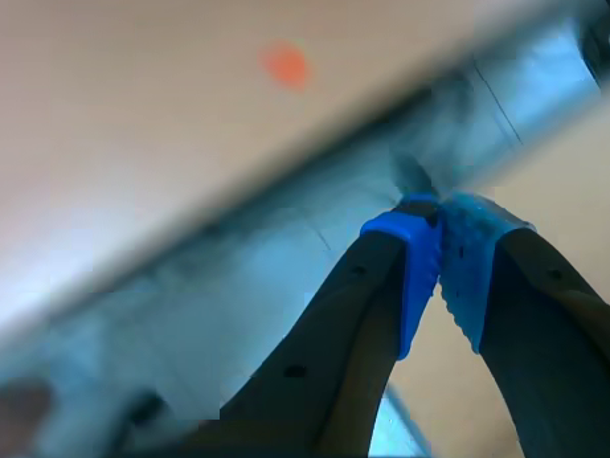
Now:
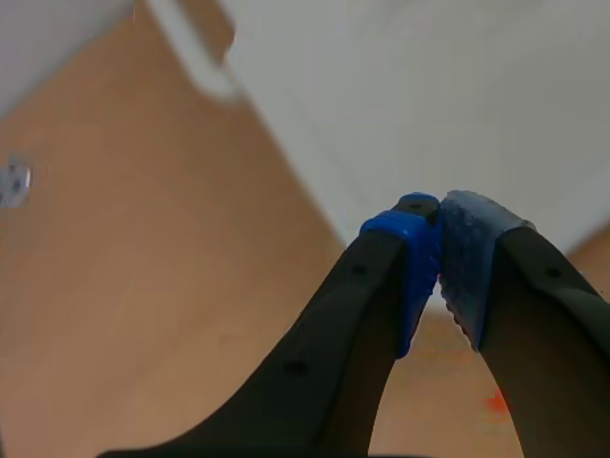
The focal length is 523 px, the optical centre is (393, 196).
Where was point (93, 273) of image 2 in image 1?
out of view
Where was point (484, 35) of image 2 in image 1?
out of view
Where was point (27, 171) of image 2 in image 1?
out of view
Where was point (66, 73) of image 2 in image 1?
out of view
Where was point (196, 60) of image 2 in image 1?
out of view
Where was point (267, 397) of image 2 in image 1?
on the gripper
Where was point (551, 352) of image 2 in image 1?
on the gripper
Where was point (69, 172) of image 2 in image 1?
out of view
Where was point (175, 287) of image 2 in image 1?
out of view
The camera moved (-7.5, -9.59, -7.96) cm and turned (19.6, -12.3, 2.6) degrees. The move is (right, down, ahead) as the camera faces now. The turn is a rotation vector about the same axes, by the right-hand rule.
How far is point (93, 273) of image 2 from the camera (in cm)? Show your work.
Match in image 1: out of view, so can't triangulate
Depth by eye ≈ 59.4 cm
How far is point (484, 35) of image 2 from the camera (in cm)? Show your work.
Match in image 1: out of view, so can't triangulate
Depth by eye ≈ 27.4 cm
